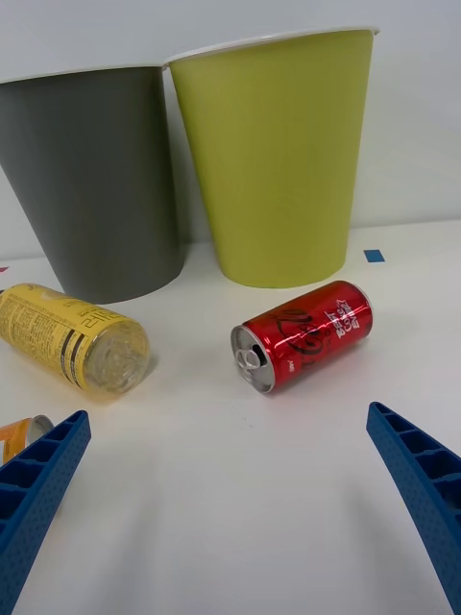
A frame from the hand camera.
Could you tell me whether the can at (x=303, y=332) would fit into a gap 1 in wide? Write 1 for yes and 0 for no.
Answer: 0
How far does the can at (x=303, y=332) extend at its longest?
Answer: ~4.4 in
